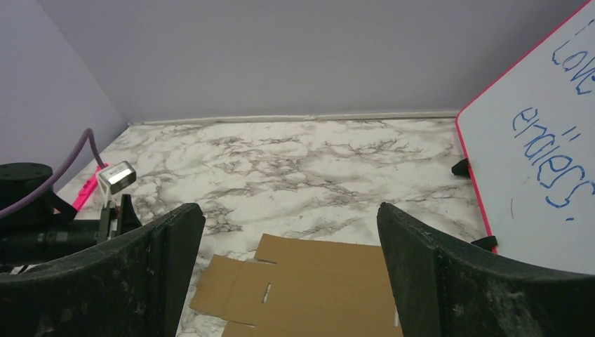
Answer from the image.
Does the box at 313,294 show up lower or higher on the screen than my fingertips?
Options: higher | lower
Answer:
lower
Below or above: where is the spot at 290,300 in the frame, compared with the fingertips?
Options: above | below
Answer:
below
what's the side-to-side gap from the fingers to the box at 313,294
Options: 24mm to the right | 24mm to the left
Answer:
24mm to the right
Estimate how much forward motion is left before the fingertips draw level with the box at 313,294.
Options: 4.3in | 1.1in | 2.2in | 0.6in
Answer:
2.2in
